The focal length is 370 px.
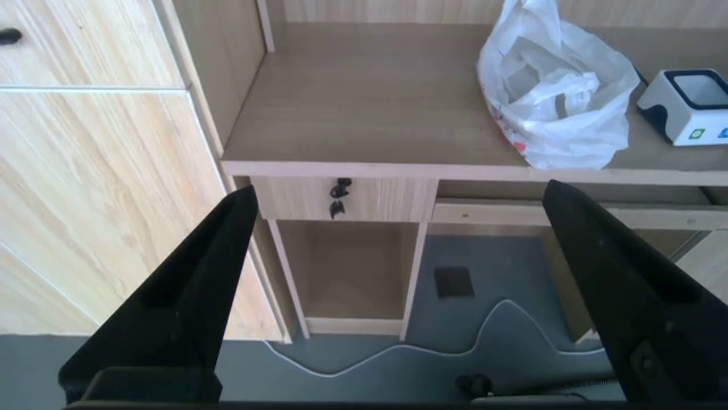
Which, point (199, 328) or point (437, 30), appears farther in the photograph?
point (437, 30)

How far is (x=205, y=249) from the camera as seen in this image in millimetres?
97

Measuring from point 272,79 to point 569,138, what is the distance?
1.477ft

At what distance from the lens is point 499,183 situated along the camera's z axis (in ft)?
1.924

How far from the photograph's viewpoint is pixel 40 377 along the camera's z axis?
2.918ft

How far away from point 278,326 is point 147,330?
81.7 centimetres

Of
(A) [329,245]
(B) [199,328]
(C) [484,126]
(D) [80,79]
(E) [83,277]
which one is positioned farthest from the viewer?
(A) [329,245]

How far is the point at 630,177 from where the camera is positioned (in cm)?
50.7

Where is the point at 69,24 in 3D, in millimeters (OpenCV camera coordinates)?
(-290, -184, 371)

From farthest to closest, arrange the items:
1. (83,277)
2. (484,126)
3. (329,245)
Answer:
(329,245)
(83,277)
(484,126)

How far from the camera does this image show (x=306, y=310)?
2.931 ft

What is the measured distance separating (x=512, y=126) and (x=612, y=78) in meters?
0.192

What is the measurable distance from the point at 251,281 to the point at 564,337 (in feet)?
2.660

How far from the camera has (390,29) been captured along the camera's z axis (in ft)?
2.416

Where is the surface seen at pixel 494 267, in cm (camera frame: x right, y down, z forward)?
(38.3, 16.4, 110.1)

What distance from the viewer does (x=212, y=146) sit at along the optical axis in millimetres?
486

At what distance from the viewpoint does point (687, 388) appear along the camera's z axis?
0.072 m

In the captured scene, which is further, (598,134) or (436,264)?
(436,264)

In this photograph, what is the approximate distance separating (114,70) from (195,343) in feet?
1.418

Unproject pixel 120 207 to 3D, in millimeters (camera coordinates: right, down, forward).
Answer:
(-363, -5, 560)

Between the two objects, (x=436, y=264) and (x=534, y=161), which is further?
(x=436, y=264)

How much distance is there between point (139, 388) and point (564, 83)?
489 millimetres

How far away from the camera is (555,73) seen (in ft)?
1.462
